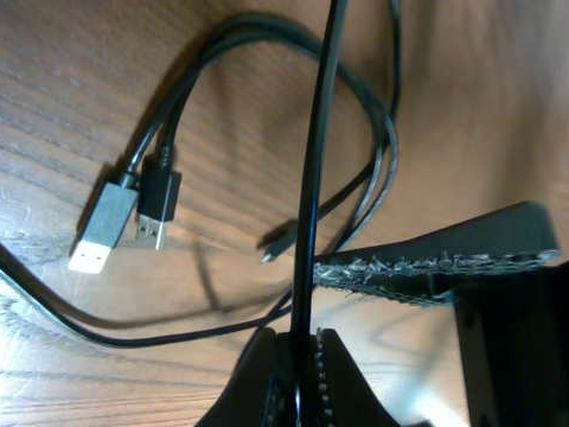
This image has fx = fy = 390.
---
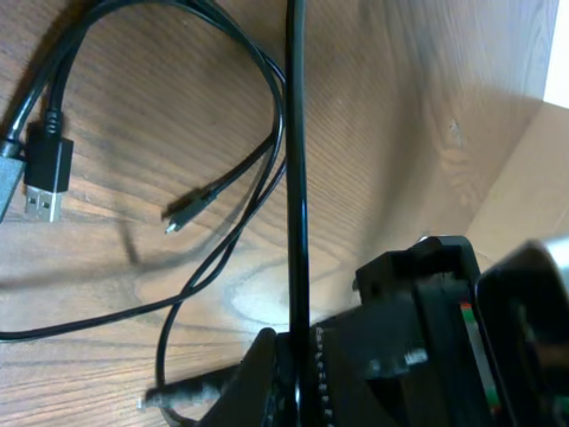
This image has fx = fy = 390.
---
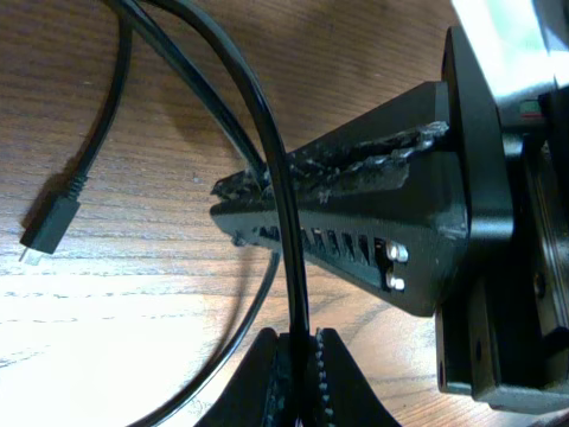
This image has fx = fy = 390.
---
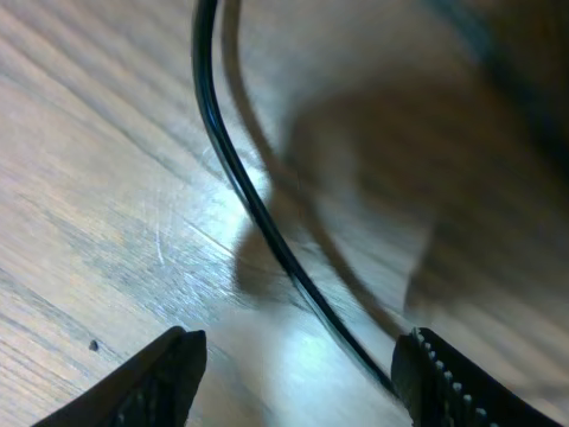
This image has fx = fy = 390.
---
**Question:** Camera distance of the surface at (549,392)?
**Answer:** ~10.4 centimetres

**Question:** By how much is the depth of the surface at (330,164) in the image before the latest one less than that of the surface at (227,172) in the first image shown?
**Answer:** 7.6 centimetres

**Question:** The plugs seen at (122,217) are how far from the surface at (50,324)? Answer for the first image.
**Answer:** ~5.9 centimetres

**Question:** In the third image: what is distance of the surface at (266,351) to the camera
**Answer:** ~7.9 centimetres

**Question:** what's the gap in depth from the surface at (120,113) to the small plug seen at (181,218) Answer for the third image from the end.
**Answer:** ~5.3 centimetres

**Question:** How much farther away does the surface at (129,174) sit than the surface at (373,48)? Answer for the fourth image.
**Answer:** ~2.5 centimetres

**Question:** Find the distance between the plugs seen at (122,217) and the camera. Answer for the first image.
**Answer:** ~15.5 centimetres

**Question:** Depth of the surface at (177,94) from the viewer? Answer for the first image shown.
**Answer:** ~15.2 centimetres

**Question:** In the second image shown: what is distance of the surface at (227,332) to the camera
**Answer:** ~32.8 centimetres

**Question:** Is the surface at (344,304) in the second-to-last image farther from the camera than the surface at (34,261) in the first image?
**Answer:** yes

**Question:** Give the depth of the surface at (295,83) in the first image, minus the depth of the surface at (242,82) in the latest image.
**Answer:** 8.9 centimetres

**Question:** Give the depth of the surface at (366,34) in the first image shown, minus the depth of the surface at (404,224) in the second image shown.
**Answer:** -36.4 centimetres

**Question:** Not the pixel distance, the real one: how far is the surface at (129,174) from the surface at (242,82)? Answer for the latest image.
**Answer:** ~4.3 centimetres

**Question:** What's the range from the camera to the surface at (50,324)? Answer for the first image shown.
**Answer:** ~16.7 centimetres

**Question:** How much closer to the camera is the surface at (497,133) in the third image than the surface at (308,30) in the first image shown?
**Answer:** 8.8 centimetres

